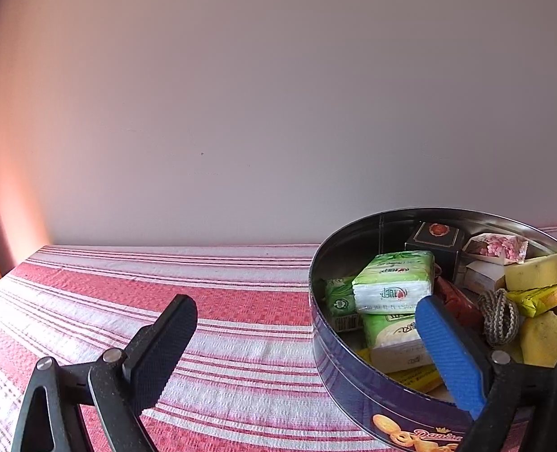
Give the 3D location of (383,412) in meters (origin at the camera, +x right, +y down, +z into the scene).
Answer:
(0.052, 0.098, 0.113)

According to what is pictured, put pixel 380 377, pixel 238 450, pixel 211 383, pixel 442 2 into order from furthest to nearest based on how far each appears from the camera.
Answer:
pixel 442 2 > pixel 211 383 > pixel 238 450 > pixel 380 377

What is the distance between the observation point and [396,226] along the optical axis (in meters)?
0.299

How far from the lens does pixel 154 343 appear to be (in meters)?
0.076

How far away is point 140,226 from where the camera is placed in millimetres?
440

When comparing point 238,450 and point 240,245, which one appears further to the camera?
point 240,245

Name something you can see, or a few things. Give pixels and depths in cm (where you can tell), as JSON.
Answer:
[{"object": "pink sachet", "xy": [498, 247], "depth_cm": 21.5}, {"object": "black box", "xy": [435, 240], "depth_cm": 24.3}, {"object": "round blue cookie tin", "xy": [397, 418], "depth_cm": 10.6}, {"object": "rope knot", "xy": [500, 316]}]

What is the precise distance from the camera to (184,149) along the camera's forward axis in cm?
37.6

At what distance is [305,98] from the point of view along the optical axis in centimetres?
32.3

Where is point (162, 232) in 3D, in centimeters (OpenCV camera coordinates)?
(-19.5, 1.1, 43.6)

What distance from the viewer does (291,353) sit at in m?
0.214

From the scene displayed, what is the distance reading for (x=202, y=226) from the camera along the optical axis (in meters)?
0.419

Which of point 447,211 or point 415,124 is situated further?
point 415,124

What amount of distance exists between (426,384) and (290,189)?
0.292m

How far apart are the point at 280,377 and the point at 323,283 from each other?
91mm

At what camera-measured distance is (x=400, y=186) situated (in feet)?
1.137

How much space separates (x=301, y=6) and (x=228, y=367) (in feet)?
1.331

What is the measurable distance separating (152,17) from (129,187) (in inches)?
10.99
